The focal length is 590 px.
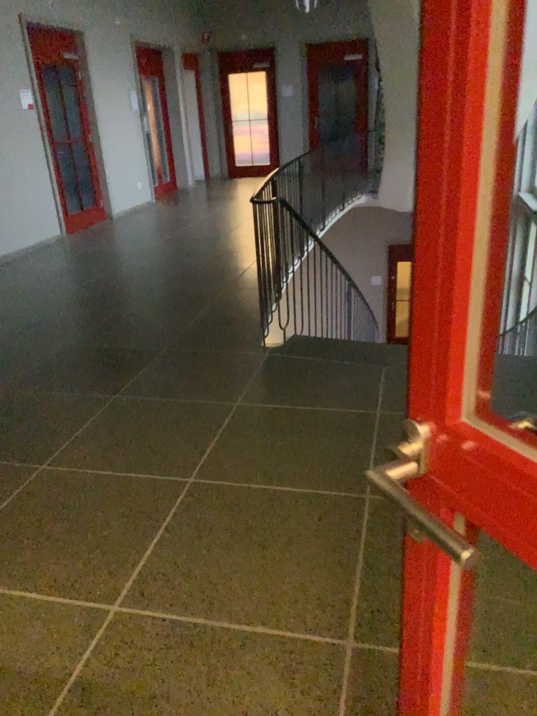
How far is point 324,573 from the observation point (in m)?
1.89

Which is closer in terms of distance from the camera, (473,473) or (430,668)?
(473,473)

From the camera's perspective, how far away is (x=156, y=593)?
186 cm

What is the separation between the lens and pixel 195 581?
1894mm

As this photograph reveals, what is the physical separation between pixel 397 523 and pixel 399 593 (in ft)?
2.01

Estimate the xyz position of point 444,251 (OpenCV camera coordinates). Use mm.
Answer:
(163, -91, 543)

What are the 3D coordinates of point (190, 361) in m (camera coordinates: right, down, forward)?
(-0.47, 0.06, 3.59)

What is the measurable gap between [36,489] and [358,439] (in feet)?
4.55

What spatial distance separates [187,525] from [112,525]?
0.93 feet

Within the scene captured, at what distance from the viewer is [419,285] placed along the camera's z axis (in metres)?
0.59

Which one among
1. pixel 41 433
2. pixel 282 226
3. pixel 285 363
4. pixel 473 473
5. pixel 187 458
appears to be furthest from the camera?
pixel 282 226

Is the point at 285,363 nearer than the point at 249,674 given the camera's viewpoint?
No

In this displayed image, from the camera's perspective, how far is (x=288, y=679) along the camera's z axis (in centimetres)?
156

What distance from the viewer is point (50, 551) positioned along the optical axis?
6.81 ft

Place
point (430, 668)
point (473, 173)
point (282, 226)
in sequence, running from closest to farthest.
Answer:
point (473, 173)
point (430, 668)
point (282, 226)

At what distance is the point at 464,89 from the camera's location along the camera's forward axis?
19.1 inches

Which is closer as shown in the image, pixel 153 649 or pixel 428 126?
pixel 428 126

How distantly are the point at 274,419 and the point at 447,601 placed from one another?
2179 millimetres

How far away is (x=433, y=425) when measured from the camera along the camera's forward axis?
608 millimetres

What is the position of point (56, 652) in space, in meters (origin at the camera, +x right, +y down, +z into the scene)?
(-0.60, 0.86, 1.68)

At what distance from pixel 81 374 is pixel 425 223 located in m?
3.19

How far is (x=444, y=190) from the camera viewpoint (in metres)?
0.52

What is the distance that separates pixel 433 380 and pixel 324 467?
1.91 m
